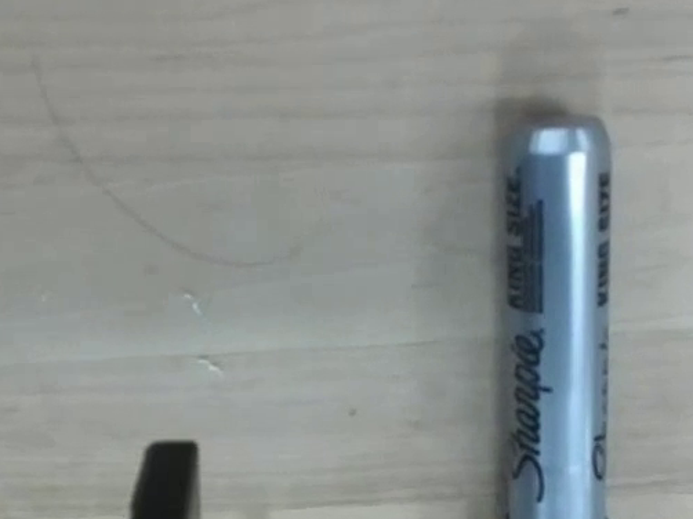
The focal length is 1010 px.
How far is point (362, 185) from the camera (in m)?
0.22
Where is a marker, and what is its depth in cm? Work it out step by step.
Pixel: (558, 151)
Endpoints: (505, 408), (606, 408)
Apparent size = 606 - 505 = 101 px
Real size ~ 2.1 cm
Depth = focal length * real size / apparent size = 1010 * 2.1 / 101 = 21.0 cm
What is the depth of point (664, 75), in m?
0.20
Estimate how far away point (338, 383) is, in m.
0.24
